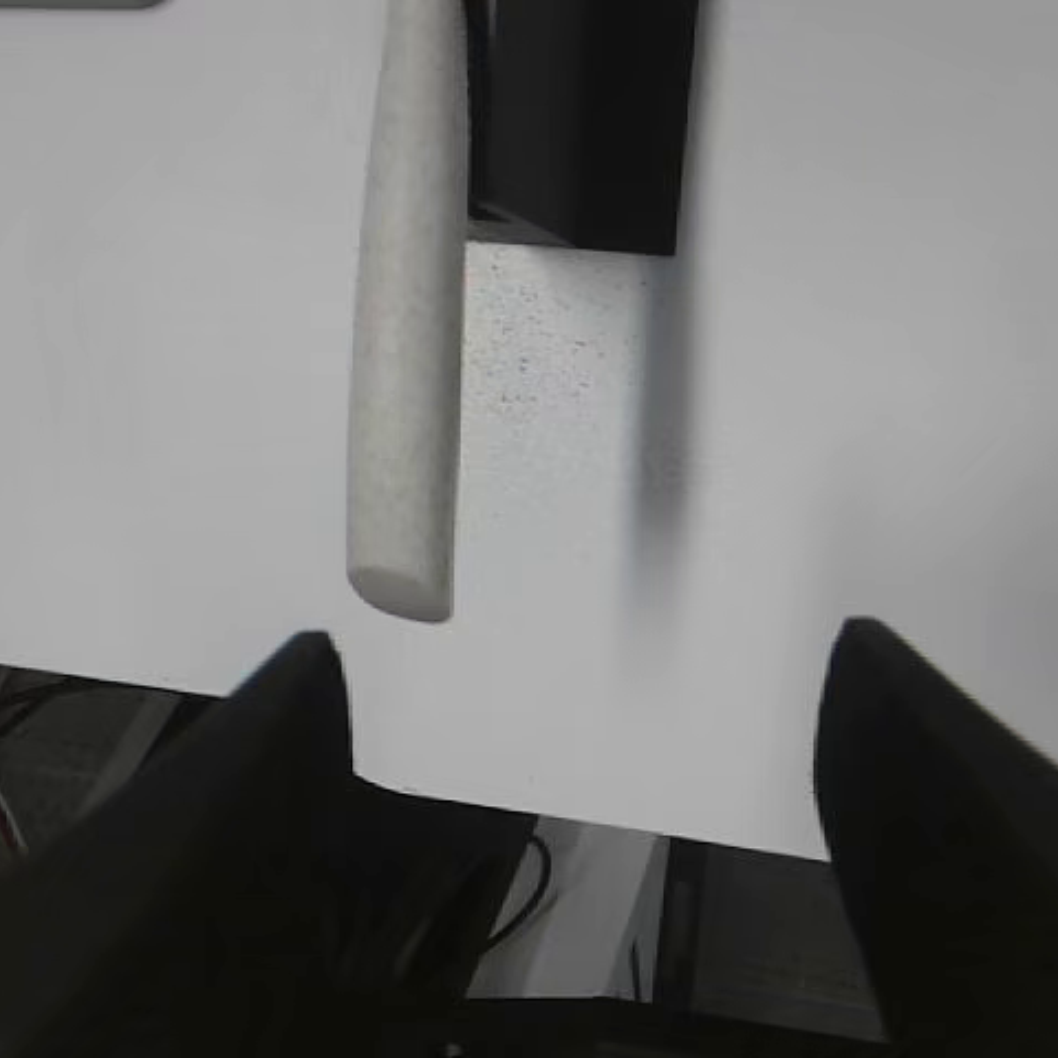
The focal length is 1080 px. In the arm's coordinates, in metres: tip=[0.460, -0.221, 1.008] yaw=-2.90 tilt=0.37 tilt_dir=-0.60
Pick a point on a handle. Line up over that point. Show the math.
Handle: at (404, 406)
Where the gripper would land: (755, 465)
Offset right in the image ≈ -0.053 m
Offset up in the image ≈ 0.028 m
Image right, in the arm's axes = (cos(yaw), sin(yaw)) = (cos(-2.90), sin(-2.90)) = (-0.971, -0.239)
Image up, in the arm's axes = (-sin(yaw), cos(yaw)) = (0.239, -0.971)
Move = offset right × image right + offset up × image up = -0.053 × (-0.971, -0.239) + 0.028 × (0.239, -0.971) = (0.058, -0.015) m
New position = tip + move = (0.460, -0.221) + (0.058, -0.015) = (0.518, -0.236) m
Distance to move = √(0.058² + (-0.015)²) = 0.060 m
Lined up before the move (within 0.02 m)? 0.060 ≥ 0.02, so no
